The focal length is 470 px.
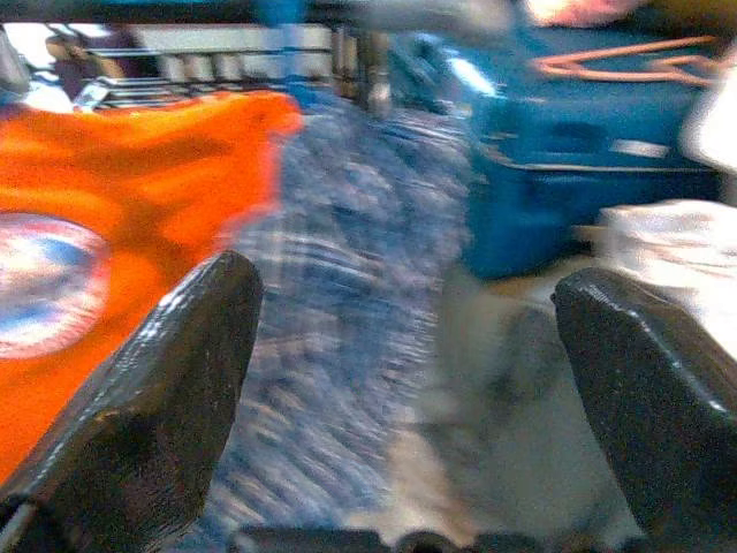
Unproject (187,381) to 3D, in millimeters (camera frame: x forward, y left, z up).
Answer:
(65, 25, -15)

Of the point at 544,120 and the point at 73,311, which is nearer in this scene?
the point at 73,311

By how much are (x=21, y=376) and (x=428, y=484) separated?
0.776 metres

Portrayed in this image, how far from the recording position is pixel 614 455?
8.1 centimetres

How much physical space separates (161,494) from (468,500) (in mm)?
919

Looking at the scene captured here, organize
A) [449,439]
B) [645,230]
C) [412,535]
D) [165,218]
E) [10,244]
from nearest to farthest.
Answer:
[412,535] → [10,244] → [165,218] → [645,230] → [449,439]

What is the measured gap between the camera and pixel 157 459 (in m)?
0.061

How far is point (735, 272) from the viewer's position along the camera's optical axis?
377 mm

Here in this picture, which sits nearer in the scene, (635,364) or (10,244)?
(635,364)

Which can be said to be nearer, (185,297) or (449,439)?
(185,297)

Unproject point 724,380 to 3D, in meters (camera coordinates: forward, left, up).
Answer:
(0.061, -0.047, -0.014)

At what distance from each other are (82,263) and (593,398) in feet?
0.976

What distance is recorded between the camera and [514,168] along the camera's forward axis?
55.5 cm

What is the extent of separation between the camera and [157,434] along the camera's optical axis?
0.060 meters

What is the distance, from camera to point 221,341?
0.076 meters

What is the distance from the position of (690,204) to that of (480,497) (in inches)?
25.98

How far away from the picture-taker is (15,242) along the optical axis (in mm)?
256

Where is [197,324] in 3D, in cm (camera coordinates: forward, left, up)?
(6.9, 2.5, -0.8)

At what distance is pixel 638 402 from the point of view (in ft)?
0.239

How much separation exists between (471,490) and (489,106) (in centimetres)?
69.8

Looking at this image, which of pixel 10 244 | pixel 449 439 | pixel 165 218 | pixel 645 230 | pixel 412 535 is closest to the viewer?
pixel 412 535

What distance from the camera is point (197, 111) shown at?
31.9 centimetres

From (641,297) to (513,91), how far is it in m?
0.501
